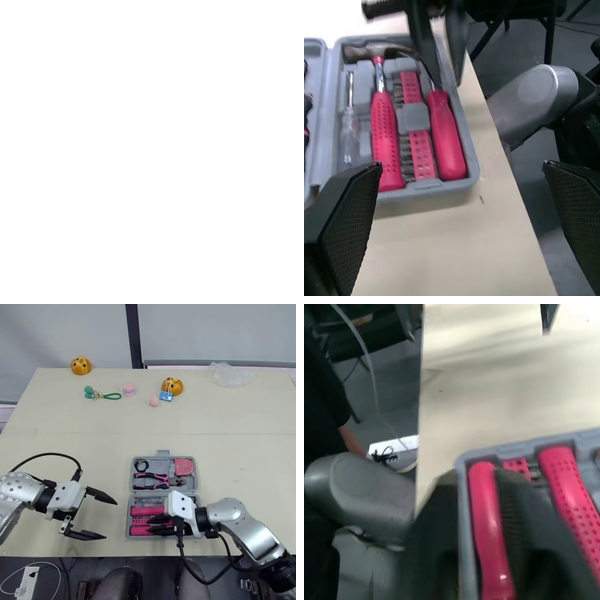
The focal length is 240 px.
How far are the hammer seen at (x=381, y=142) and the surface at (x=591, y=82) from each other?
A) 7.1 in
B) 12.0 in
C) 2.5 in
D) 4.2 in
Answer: B)
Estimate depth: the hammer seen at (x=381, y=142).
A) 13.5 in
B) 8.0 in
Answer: B)
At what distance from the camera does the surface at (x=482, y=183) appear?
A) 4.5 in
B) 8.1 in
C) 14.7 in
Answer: B)
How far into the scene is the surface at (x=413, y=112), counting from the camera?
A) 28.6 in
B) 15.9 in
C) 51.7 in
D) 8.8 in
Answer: D)
